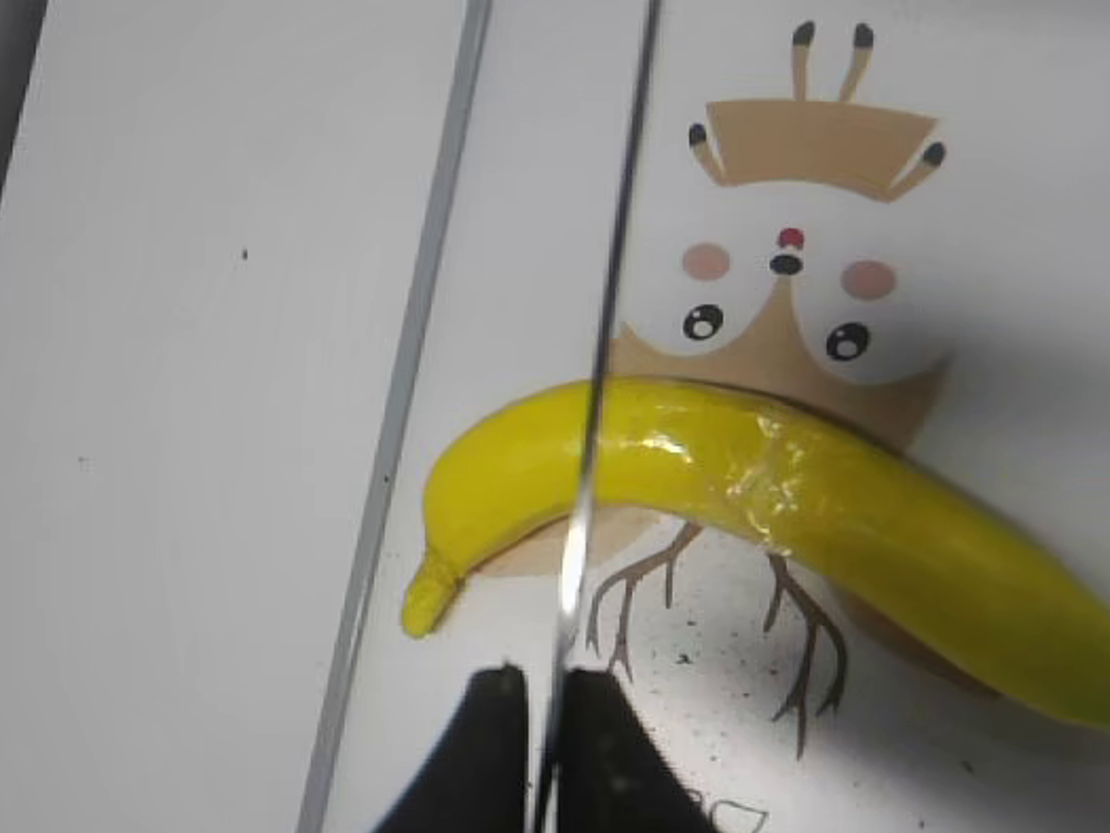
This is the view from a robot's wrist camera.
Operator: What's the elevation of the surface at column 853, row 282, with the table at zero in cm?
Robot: Its height is 0.0 cm.
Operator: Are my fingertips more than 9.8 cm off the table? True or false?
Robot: true
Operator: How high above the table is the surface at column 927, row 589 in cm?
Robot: Its height is 2.9 cm.
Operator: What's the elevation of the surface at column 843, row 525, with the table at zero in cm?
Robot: It's 3.1 cm up.
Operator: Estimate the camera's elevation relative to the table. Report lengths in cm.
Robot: It's 28.4 cm up.
